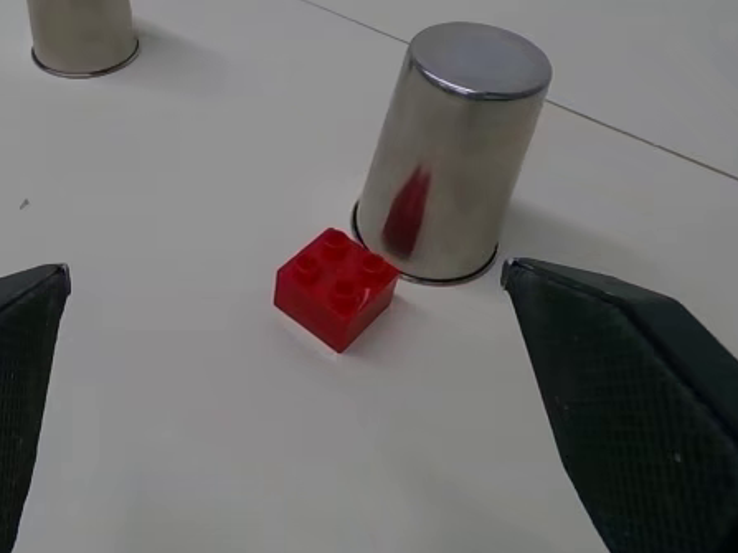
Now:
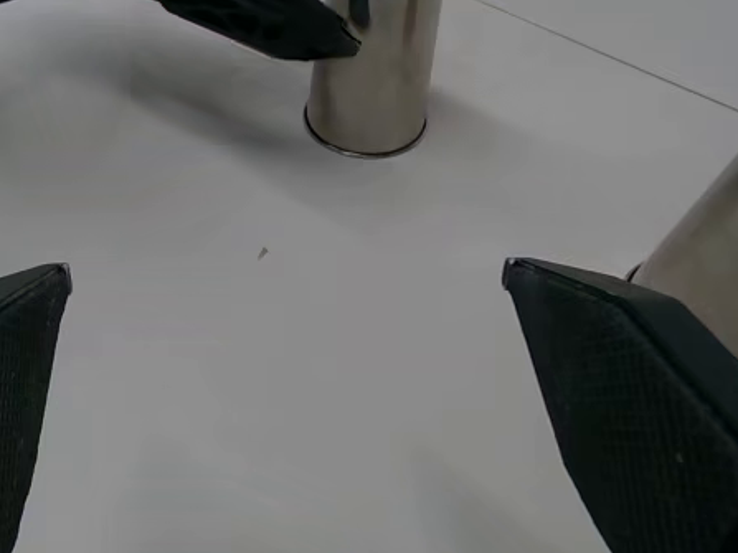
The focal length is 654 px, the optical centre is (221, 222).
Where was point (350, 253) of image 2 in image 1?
[118, 193]
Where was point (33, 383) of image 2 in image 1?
on the gripper
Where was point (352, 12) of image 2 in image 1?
moved
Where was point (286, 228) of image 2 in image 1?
[61, 176]
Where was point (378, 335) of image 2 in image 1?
[130, 259]
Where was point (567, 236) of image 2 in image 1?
[317, 169]
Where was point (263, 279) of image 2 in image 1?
[31, 220]
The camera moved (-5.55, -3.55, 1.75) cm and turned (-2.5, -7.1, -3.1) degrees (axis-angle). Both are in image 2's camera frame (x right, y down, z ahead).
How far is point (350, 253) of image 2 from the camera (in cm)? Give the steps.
Match in image 1: (118, 193)
Lens distortion: small
Without the rotation = (118, 193) rotated by (2.5, 7.1, 3.1) degrees = (202, 162)
Parallax in x = 202 − 350 = -148 px
Pixels from centre = 202 − 221 = -19 px
Depth = (focal length × move right − pixels from centre × move ahead) ÷ parallax = (654 × (-5.55) − (-19) × 1.75) ÷ (-148) = (-3629.7 − (-33.25)) ÷ (-148) = -3596.45 ÷ (-148) = 24.3 cm
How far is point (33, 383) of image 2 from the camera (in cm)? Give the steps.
Match in image 1: it moves with the camera, so can't triangulate
Depth ≈ 8.5 cm
